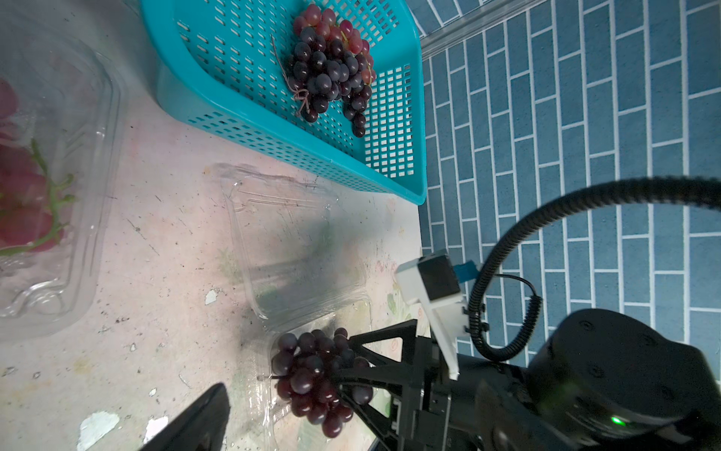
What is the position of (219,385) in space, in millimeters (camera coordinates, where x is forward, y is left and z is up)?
(89, 47, -47)

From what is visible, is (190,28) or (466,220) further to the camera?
(466,220)

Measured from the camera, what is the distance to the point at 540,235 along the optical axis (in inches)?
22.53

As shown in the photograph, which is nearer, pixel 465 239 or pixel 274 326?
pixel 274 326

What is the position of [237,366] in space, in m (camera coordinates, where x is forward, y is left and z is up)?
(0.241, 0.110, -0.111)

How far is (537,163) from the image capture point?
557mm

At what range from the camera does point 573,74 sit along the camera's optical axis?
0.509 metres

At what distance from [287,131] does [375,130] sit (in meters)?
0.286

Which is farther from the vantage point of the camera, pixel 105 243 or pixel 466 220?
pixel 466 220

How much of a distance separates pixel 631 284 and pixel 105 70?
81.7 centimetres

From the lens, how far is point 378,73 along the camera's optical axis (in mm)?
423

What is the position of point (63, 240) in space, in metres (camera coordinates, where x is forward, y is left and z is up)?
(0.156, 0.179, 0.001)

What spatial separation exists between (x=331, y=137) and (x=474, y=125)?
0.431 m

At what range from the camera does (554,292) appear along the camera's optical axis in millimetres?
570

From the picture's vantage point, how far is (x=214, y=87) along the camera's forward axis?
130mm

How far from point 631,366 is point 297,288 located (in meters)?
0.276

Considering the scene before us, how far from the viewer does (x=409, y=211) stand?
1.979 feet

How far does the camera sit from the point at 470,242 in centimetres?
65.9

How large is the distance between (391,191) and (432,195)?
17.31 inches

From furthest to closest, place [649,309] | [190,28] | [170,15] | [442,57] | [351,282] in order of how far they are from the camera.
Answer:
[442,57] > [649,309] > [351,282] > [190,28] > [170,15]

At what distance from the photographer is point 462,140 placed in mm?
639

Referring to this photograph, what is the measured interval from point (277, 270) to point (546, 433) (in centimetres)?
25.6

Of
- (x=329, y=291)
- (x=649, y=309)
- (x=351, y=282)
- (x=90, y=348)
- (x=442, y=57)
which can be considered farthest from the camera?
(x=442, y=57)
